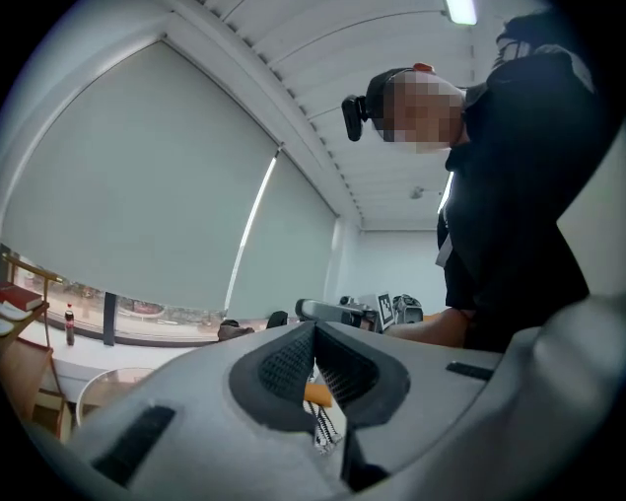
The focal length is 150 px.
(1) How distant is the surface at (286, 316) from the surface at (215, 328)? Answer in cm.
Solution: About 69 cm, straight-line.
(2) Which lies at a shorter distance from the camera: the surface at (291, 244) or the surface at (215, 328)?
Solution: Looks like the surface at (215, 328).
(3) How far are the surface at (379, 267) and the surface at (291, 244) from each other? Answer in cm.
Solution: About 202 cm, straight-line.
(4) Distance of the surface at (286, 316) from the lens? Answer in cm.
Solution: I'd estimate 144 cm.
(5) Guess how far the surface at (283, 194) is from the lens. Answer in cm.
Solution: I'd say 162 cm.
